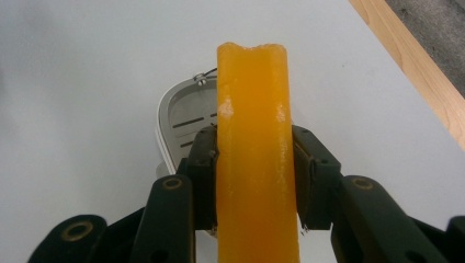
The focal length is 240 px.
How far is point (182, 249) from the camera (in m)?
0.049
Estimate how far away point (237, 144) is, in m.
0.088
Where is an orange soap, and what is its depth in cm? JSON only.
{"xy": [256, 187], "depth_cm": 8.4}
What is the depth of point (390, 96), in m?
0.236
